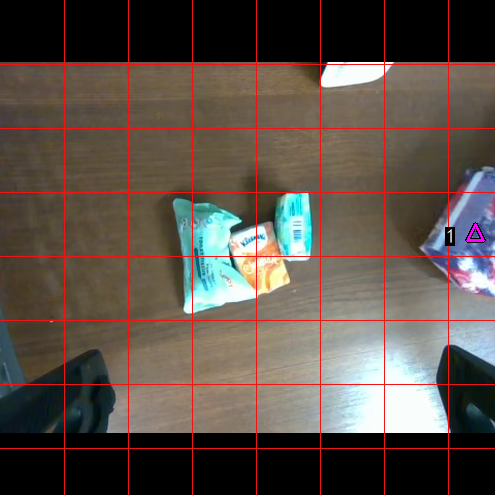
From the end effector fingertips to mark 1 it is 39 cm.
